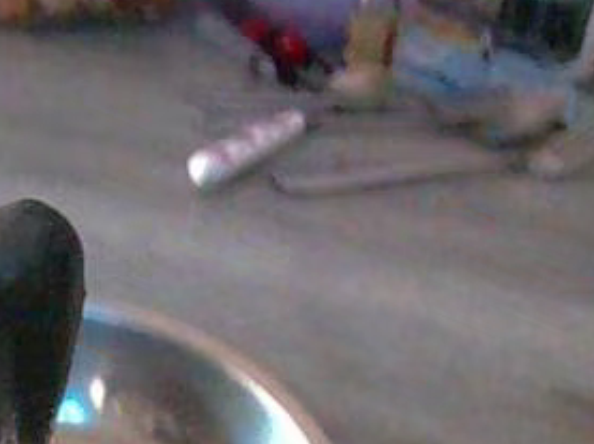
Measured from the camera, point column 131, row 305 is 10.2 inches away.
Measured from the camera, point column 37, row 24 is 18.1 inches away.
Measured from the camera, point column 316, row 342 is 10.2 inches away.
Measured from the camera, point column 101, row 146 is 13.8 inches away.
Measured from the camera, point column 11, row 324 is 3.0 inches away.
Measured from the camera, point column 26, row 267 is 3.2 inches away.
